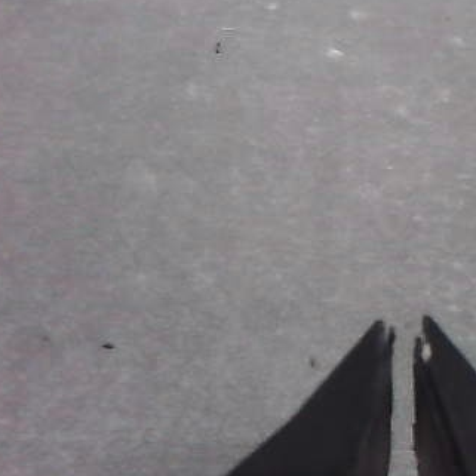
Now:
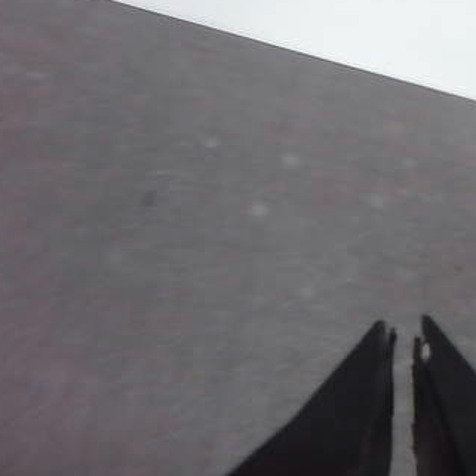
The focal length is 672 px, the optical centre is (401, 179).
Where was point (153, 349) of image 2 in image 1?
[246, 159]
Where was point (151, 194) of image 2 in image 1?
[218, 45]
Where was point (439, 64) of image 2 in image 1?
out of view
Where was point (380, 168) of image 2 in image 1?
[454, 16]
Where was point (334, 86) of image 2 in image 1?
out of view
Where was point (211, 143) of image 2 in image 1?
[271, 5]
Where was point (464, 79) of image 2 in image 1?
out of view
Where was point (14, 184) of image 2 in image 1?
[74, 42]
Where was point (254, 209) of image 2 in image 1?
[328, 51]
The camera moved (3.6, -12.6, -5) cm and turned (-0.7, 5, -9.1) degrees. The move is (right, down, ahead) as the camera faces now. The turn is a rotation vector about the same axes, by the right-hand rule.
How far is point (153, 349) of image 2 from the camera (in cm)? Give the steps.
Match in image 1: (246, 159)
Lens distortion: small
With the camera's turn undone = (246, 159) rotated by (0.7, -5, 9.1) degrees = (189, 121)
Parallax in y = 121 - 349 = -228 px
Pixels from centre = 121 - 179 = -58 px
Depth = (focal length × move down - pixels from centre × move ahead) / parallax = (672 × (-12.6) - (-58) × (-5)) / (-228) = (-8467.2 - 290) / (-228) = -8757.2 / (-228) = 38.4 cm
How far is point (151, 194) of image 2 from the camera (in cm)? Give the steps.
Match in image 1: (218, 45)
Lens distortion: small
With the camera's turn undone = (218, 45) rotated by (0.7, -5, 9.1) degrees = (178, 0)
Parallax in y = 0 - 194 = -194 px
Pixels from centre = 0 - 179 = -179 px
Depth = (focal length × move down - pixels from centre × move ahead) / parallax = (672 × (-12.6) - (-179) × (-5)) / (-194) = (-8467.2 - 895) / (-194) = -9362.2 / (-194) = 48.3 cm
